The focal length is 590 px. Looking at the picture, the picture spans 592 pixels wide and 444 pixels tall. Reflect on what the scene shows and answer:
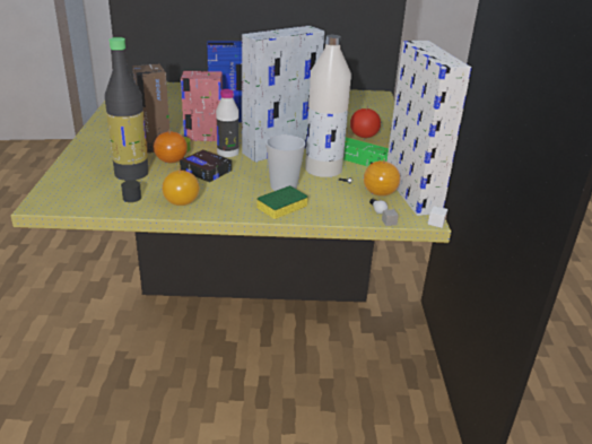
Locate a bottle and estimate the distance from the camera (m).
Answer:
[227, 124], 1.385 m

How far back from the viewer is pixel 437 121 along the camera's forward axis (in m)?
1.118

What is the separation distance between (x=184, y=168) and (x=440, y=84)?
1.961 feet

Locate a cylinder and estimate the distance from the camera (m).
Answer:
(131, 191), 1.207 m

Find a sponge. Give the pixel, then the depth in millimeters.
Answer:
[281,201], 1198 millimeters

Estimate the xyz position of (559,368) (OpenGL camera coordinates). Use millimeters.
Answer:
(938, -522, -2090)

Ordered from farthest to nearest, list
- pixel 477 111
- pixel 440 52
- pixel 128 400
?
pixel 128 400, pixel 477 111, pixel 440 52

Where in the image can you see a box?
(426, 122)

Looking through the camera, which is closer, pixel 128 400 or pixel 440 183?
pixel 440 183

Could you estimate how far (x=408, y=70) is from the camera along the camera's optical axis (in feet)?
3.956

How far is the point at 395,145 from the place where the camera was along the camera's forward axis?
1.303m

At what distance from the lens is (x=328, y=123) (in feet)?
4.233

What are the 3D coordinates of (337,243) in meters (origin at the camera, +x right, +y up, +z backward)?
(0.156, -0.081, -2.213)

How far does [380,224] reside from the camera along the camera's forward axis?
3.902 ft

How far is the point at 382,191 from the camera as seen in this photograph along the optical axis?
49.47 inches

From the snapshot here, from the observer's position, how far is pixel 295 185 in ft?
4.233

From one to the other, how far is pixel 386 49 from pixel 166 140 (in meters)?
0.840

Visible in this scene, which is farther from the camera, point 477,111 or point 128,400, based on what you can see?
point 128,400

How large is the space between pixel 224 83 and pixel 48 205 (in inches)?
22.87

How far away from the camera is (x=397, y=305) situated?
2352mm

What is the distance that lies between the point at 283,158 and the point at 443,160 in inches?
12.92
